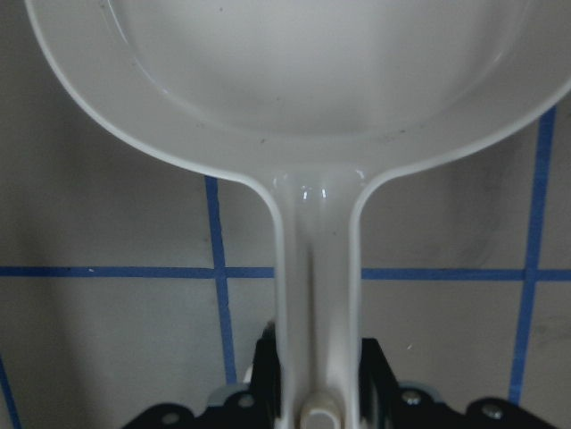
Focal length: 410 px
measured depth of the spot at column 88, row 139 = 0.329 m.
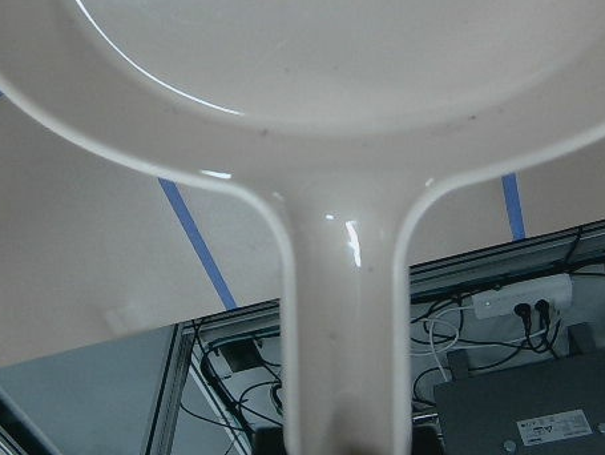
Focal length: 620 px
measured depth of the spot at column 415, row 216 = 0.157 m.
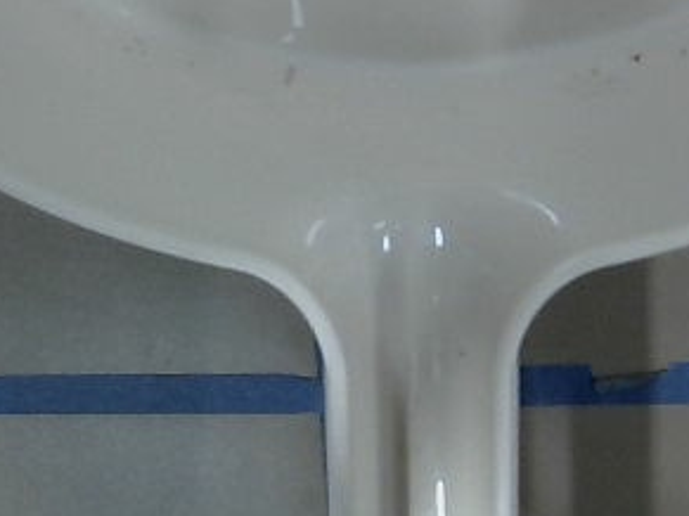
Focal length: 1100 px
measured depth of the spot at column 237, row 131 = 0.202 m.
